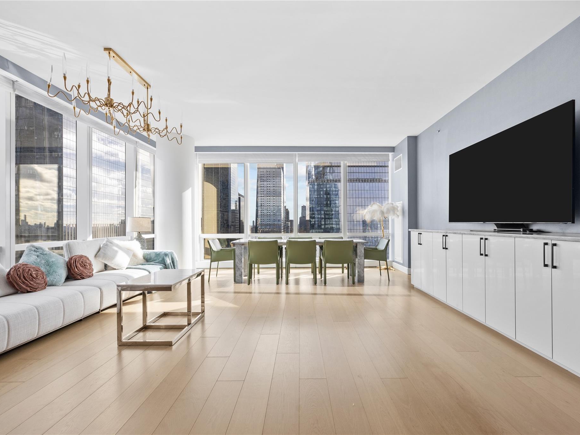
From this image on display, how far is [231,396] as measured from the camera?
6.76 ft

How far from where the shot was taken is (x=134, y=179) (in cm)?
658

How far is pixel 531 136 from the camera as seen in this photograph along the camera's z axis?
3.08 metres

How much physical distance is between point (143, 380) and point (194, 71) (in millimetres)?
3210

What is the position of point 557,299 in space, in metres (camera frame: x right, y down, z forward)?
(1.87, 0.57, 2.36)

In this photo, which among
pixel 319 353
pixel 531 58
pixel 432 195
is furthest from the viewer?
pixel 432 195

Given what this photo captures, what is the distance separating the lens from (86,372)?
8.13 feet

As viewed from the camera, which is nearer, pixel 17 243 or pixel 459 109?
pixel 17 243

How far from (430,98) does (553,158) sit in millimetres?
2272

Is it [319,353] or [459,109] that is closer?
[319,353]

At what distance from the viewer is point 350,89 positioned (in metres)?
4.46

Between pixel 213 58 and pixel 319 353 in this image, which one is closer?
pixel 319 353

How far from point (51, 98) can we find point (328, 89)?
344cm

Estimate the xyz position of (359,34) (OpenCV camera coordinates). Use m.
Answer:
(0.64, -1.67, 3.14)

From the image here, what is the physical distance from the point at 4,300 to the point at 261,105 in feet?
12.3

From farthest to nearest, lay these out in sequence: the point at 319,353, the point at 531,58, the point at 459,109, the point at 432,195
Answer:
the point at 432,195 → the point at 459,109 → the point at 531,58 → the point at 319,353

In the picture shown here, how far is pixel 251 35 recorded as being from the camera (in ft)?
10.5

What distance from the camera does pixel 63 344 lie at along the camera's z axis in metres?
3.08

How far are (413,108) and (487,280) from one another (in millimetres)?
2968

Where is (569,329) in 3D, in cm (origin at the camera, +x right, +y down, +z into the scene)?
(187, 75, 225)

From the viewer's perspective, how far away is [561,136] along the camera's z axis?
2.74 meters

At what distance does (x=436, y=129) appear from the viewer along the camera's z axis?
19.0 ft

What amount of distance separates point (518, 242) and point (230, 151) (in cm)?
641
